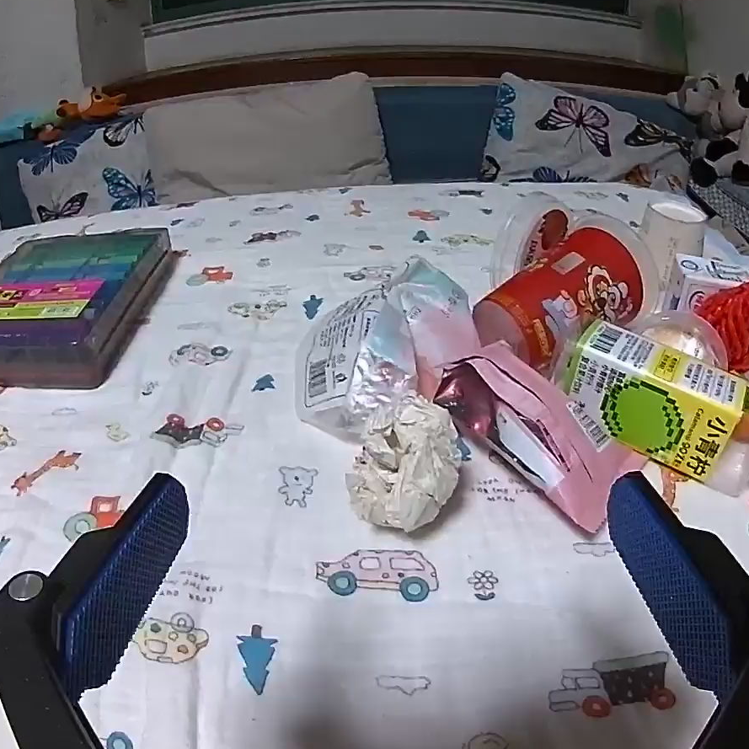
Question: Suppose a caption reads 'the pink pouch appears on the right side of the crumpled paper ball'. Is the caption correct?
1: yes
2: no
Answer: 1

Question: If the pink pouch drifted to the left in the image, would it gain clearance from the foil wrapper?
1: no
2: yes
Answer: 1

